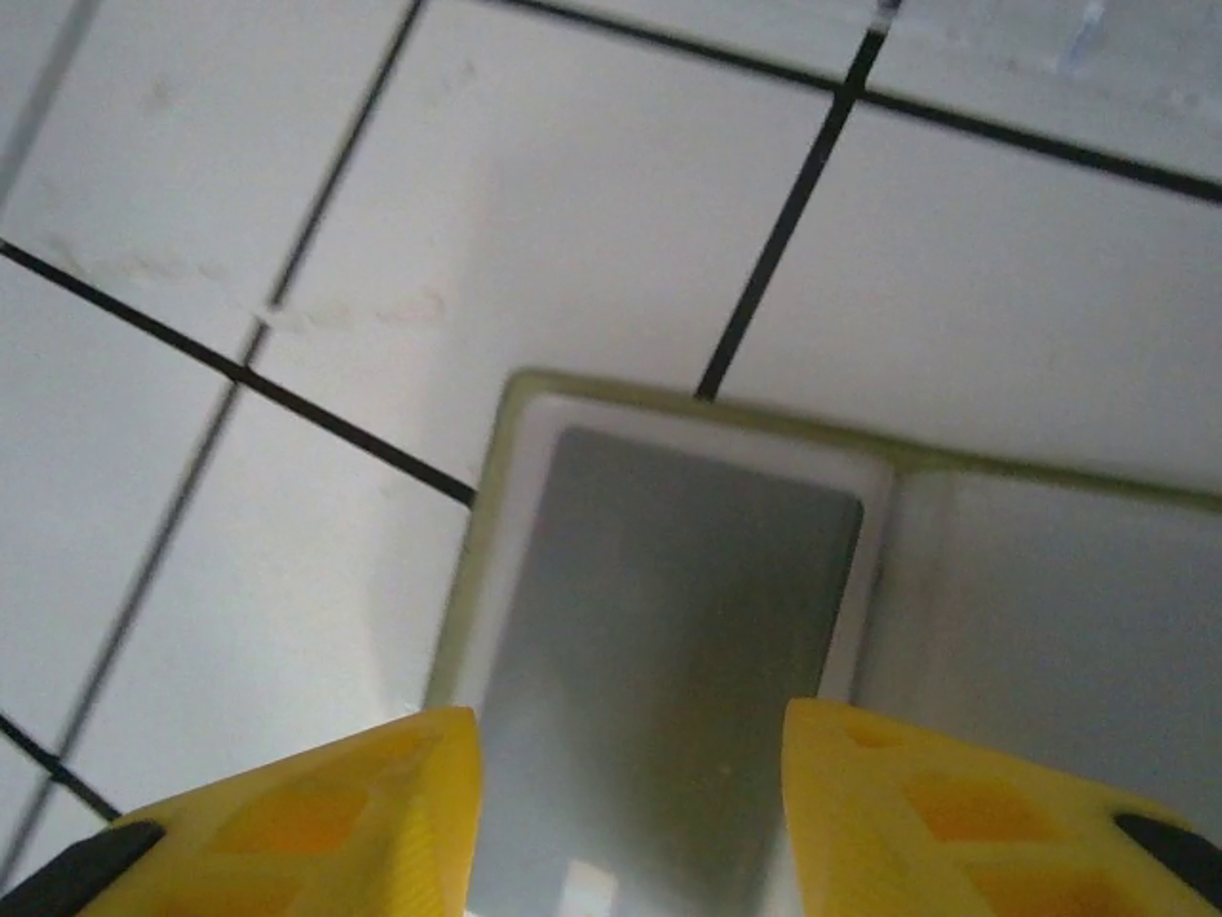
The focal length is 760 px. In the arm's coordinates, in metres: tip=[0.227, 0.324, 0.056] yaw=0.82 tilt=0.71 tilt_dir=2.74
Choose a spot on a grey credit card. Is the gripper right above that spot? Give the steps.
Grey credit card: pixel (669, 612)
Where the gripper would land: (682, 712)
Offset right in the image ≈ -0.002 m
Offset up in the image ≈ 0.016 m
Image right, in the arm's axes = (cos(yaw), sin(yaw)) = (cos(0.82), sin(0.82)) = (0.682, 0.731)
Image up, in the arm's axes = (-sin(yaw), cos(yaw)) = (-0.731, 0.682)
Move = offset right × image right + offset up × image up = -0.002 × (0.682, 0.731) + 0.016 × (-0.731, 0.682) = (-0.013, 0.009) m
New position = tip + move = (0.227, 0.324) + (-0.013, 0.009) = (0.214, 0.333) m
Distance to move = √((-0.013)² + 0.009²) = 0.016 m
Lined up (within 0.02 m)? 0.016 < 0.02, so yes
